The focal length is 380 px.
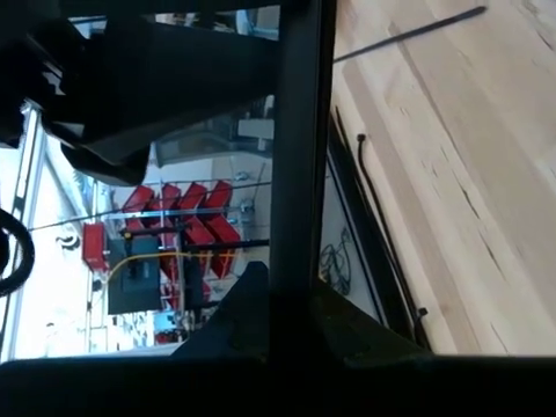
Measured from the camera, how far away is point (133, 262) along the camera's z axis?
237.3cm

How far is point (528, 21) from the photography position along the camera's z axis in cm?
23.1

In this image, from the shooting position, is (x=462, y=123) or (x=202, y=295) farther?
(x=202, y=295)

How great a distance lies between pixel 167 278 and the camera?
2.45 m

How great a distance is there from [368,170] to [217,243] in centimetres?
247.7

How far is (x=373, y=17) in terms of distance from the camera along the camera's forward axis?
0.39 metres

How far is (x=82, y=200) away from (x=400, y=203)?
347.3cm

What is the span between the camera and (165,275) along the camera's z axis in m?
2.44

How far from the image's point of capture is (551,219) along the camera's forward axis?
8.82 inches

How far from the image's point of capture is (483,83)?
0.26 m

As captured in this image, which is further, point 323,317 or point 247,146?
point 247,146

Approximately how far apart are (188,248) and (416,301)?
236.7cm

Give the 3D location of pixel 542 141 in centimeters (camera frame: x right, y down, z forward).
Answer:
(15.3, -3.9, 22.7)

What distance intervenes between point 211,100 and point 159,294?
2.41 m

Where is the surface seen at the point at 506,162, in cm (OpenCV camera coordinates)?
(14.6, -2.9, 25.0)

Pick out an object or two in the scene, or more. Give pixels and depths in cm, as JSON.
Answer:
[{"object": "flat black bar", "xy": [301, 174], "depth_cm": 8.2}]

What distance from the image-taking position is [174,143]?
1576 millimetres
